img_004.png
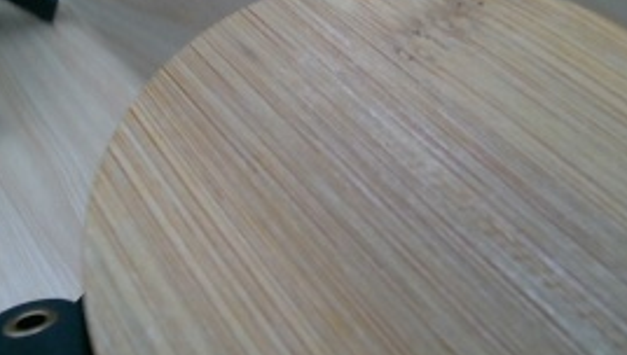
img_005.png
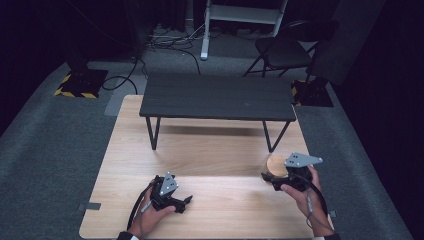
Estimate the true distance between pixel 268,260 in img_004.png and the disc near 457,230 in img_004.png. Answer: 2.5 cm.
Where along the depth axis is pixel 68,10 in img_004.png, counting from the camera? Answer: 36.6 cm.
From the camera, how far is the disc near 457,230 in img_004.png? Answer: 6.6 cm.
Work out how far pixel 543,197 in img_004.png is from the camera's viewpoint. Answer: 6.7 cm.
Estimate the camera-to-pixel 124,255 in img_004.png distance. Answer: 7.0 cm.
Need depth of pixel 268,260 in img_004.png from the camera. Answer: 6.7 cm.
